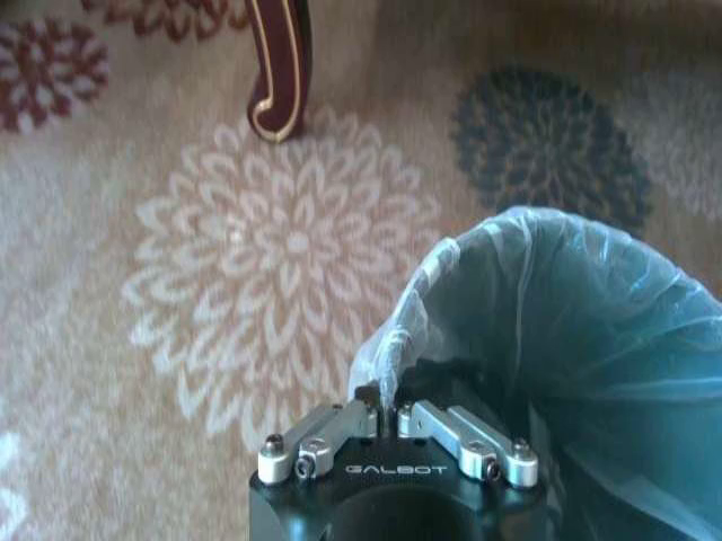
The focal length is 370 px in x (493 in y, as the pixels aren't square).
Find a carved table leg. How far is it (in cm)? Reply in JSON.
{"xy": [276, 68], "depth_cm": 57.4}
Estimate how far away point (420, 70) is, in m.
0.785
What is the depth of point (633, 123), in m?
0.771
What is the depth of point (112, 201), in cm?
59.1
